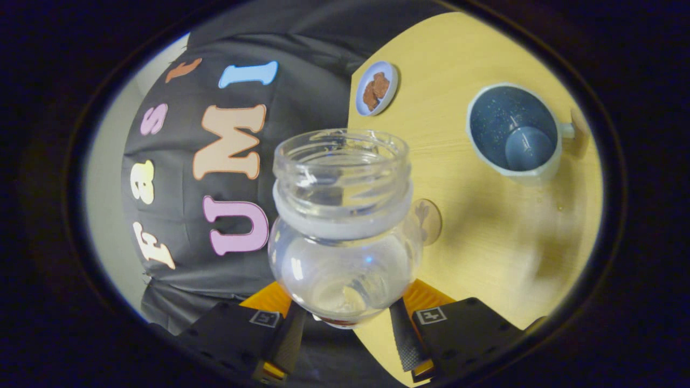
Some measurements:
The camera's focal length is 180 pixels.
The spot at x=273, y=216 appears at a camera distance of 697 mm.
In camera coordinates, the spot at x=245, y=234 has a depth of 665 mm.
The image puts the spot at x=307, y=120 at a depth of 662 mm.
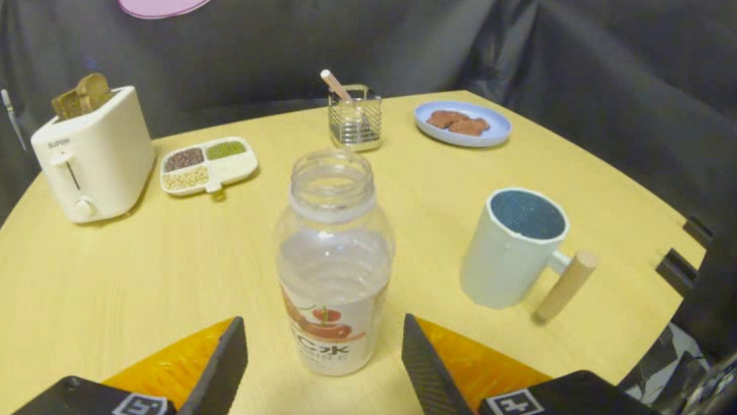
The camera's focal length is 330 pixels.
The spot at x=545, y=113 appears at a camera distance of 1124 mm.
In camera coordinates, the spot at x=432, y=226 has a depth of 397 mm.
The image puts the spot at x=438, y=344 at a depth of 120 mm.
